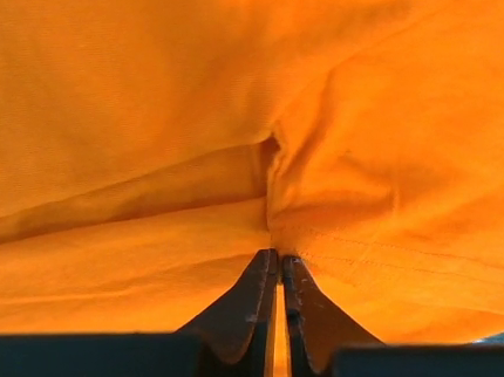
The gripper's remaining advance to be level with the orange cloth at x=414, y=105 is 3.5 centimeters.
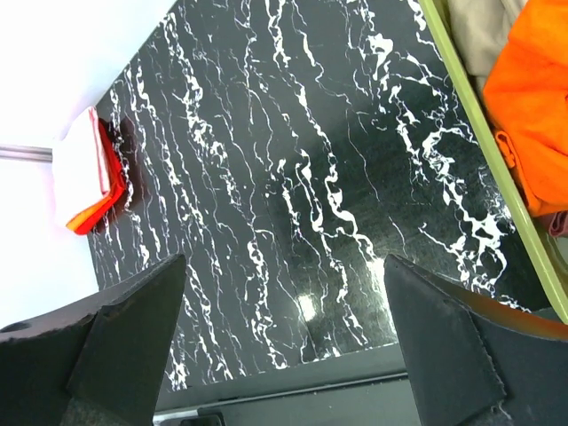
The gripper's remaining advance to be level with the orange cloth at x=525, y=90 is 12.6 centimeters.
